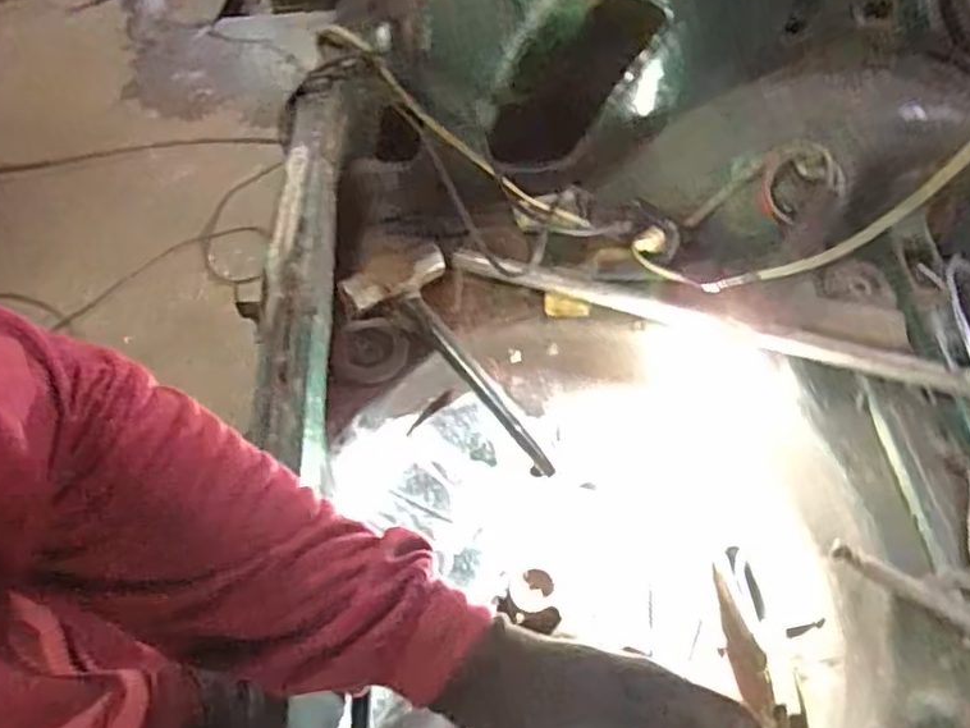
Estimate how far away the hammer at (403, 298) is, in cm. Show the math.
Edge pixels: (339, 293), (557, 464)
Physical size across the line of sight ~ 32.4 cm
Size in pixels = sqrt((557 - 339)**2 + (464 - 293)**2) = 277 px
Focal length ~ 800 px
Depth = focal length * physical size / size in pixels = 800 * 32.4 / 277 = 93.6 cm
